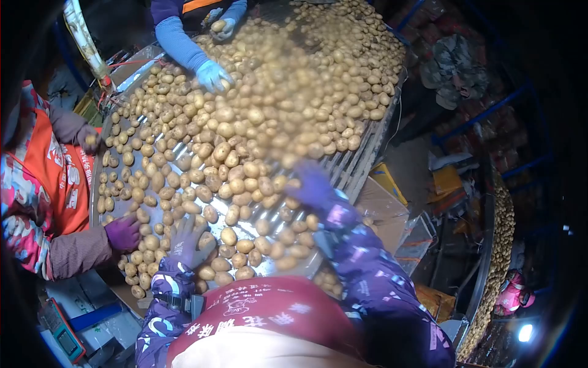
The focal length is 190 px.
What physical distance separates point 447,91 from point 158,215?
1.819 metres

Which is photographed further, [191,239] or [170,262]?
[191,239]

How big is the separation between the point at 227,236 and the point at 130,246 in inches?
11.60

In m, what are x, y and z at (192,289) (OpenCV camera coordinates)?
(-0.219, 0.234, 0.341)

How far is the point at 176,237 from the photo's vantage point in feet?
1.333

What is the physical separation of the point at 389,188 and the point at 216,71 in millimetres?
805

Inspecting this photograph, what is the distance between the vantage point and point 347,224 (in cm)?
38.4

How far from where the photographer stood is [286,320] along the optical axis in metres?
0.189

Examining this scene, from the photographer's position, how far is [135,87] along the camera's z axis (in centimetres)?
47.9

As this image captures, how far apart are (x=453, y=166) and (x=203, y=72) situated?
2628 millimetres

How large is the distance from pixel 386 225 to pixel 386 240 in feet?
0.232

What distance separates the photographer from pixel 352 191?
580 millimetres

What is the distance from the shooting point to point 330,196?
1.369 ft

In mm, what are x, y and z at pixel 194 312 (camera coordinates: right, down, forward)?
(-204, 272, 302)

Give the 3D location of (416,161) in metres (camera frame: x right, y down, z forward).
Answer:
(1.212, -0.241, 1.497)

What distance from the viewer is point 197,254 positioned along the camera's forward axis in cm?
39.4

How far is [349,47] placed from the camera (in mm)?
643

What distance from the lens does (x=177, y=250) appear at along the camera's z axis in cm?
37.7

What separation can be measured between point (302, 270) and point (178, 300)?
0.327 meters
